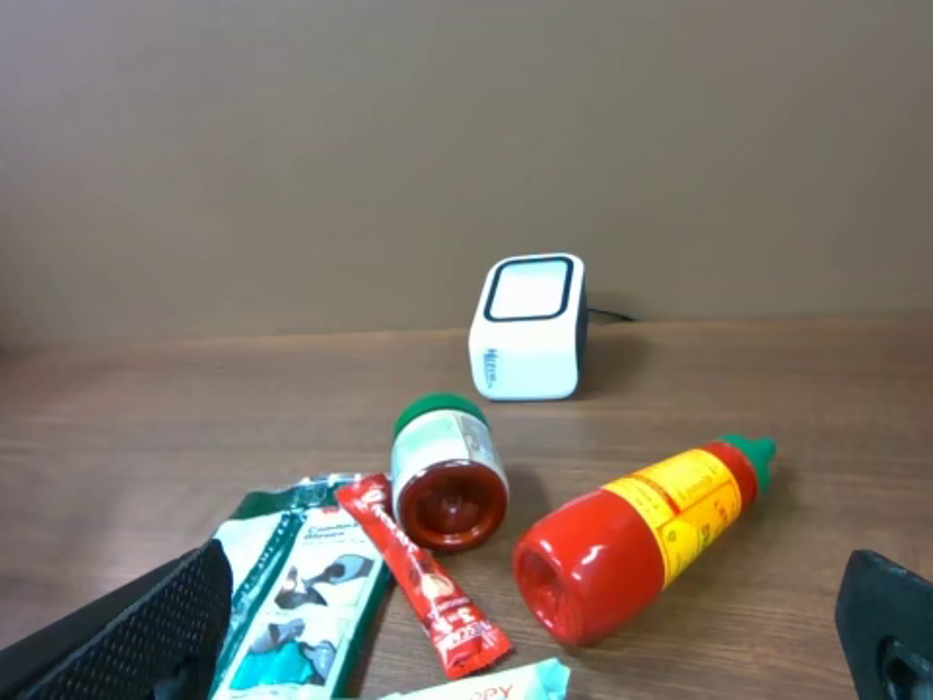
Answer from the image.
<question>If the green packet at (300, 553) slid straight toward the gripper, which way would it move across this image, left or right?</question>
<answer>Right.</answer>
<question>If x increases rightward in the image, is the image x of the green packet at (300, 553) minus the image x of the bottle at (607, 551) negative or positive?</question>
<answer>Negative.</answer>
<question>If this photo were flipped vertically, which side would the bottle at (607, 551) be on, left or right?</question>
<answer>Right.</answer>
